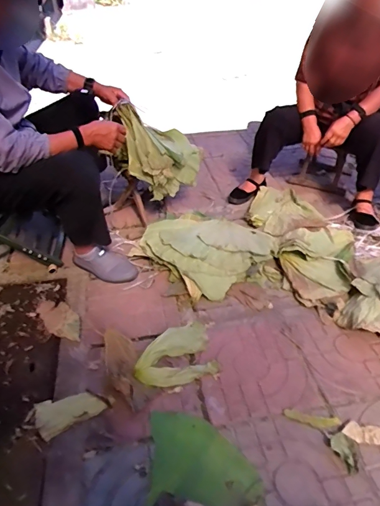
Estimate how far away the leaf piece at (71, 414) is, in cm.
100.8
